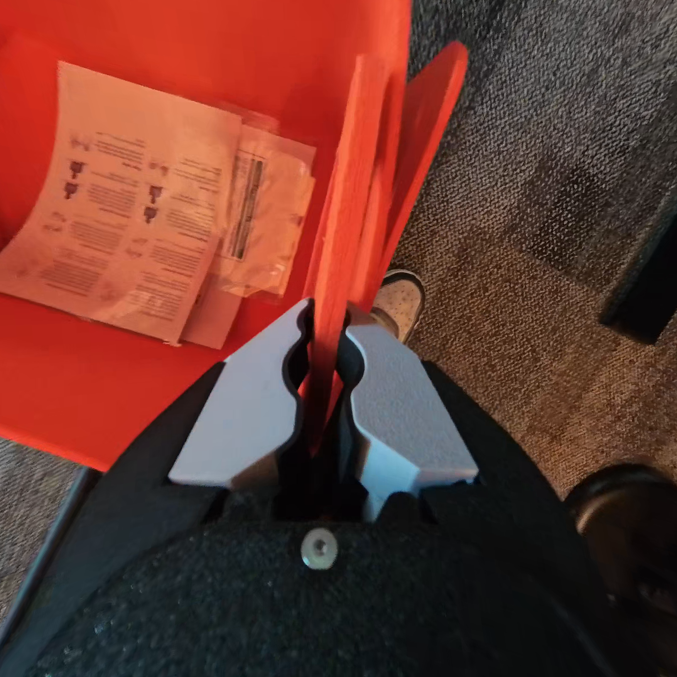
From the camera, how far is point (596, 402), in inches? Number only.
21.9

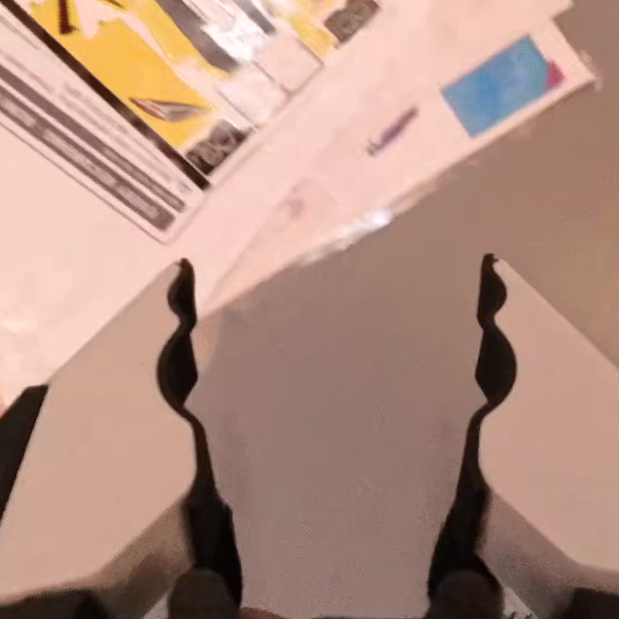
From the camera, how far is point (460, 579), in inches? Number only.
2.3

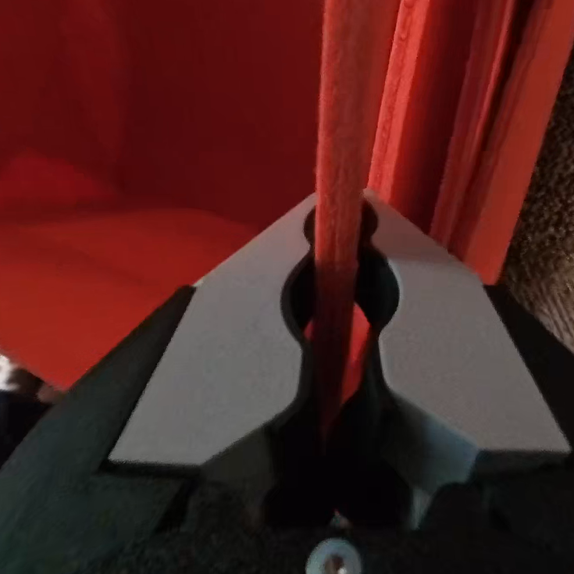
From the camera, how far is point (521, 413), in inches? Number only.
2.7

